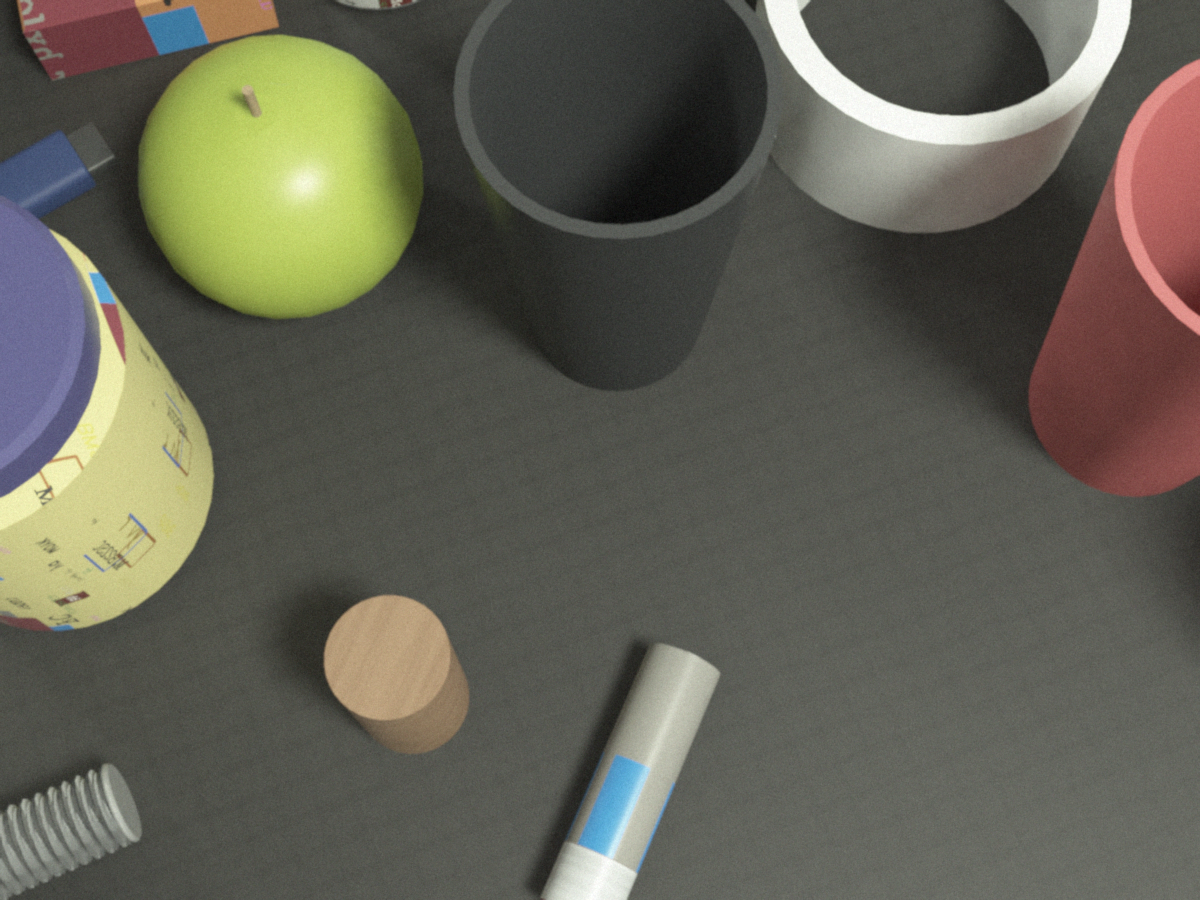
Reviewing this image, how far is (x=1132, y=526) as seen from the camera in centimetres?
41.5

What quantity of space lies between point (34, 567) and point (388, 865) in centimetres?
10.8

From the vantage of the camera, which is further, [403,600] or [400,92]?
[400,92]

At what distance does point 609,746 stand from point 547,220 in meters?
0.132

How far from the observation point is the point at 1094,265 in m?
0.340

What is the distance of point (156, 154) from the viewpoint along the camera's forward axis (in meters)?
0.388

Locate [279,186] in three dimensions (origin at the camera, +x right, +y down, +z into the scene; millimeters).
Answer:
(-74, -61, 379)

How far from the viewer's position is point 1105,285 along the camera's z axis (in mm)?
334

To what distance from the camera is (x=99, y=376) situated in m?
0.334

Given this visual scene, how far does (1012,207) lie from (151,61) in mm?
240

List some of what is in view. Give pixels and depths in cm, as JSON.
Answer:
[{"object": "plug", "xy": [55, 169], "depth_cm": 43.7}]

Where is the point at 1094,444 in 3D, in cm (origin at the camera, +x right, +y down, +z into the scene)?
(11.7, -0.1, 39.1)

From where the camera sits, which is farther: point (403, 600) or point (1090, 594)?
point (1090, 594)

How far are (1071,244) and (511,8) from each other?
18.0cm

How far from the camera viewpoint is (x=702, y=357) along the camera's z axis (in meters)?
0.430

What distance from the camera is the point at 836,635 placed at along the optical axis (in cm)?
40.7

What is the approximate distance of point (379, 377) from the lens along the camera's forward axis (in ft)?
1.406
